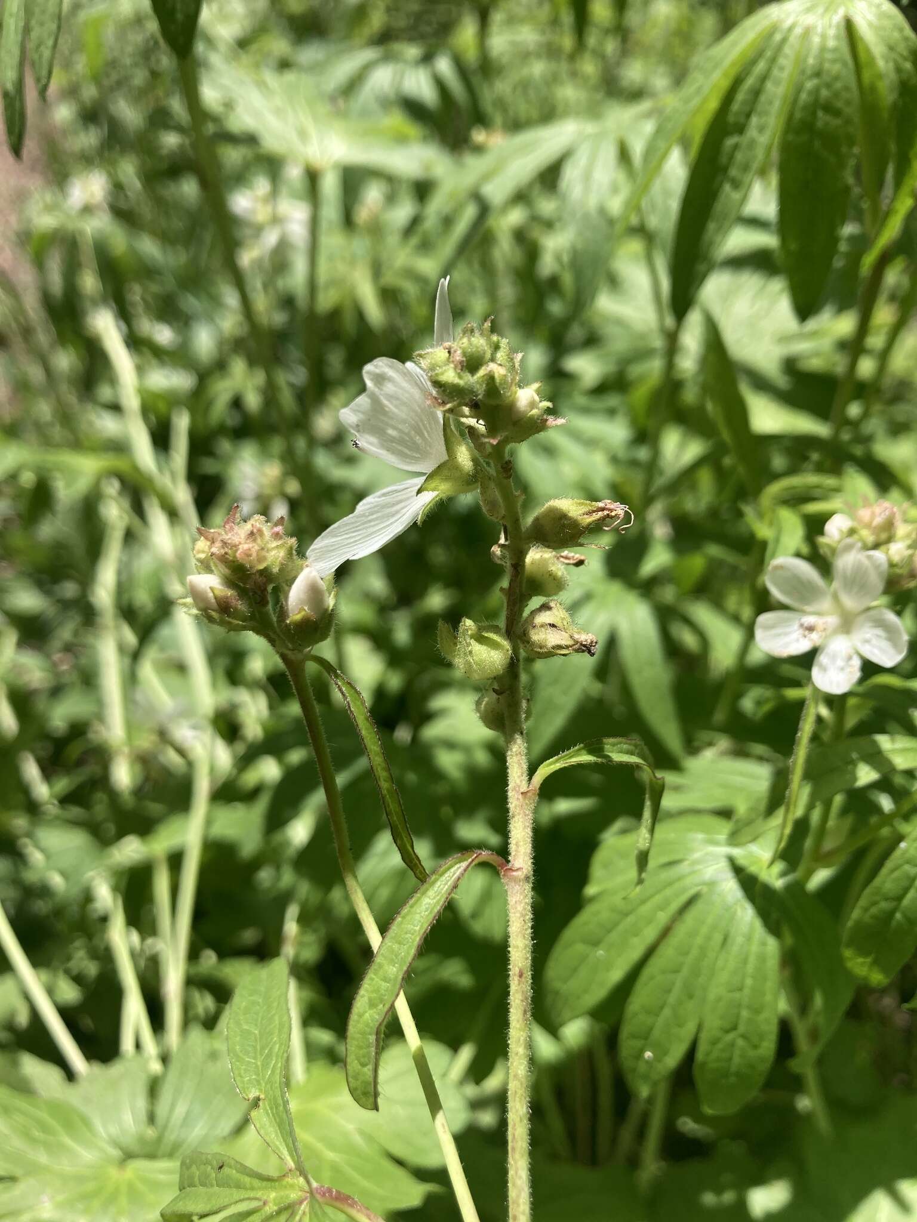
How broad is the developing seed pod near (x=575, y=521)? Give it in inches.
0.2 inches
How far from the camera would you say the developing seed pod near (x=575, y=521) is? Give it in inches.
6.8 inches
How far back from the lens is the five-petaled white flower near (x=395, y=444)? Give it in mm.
173 millimetres
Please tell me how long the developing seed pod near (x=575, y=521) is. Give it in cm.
1.2 centimetres
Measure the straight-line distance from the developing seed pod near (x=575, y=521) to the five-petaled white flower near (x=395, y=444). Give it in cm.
2.2 centimetres
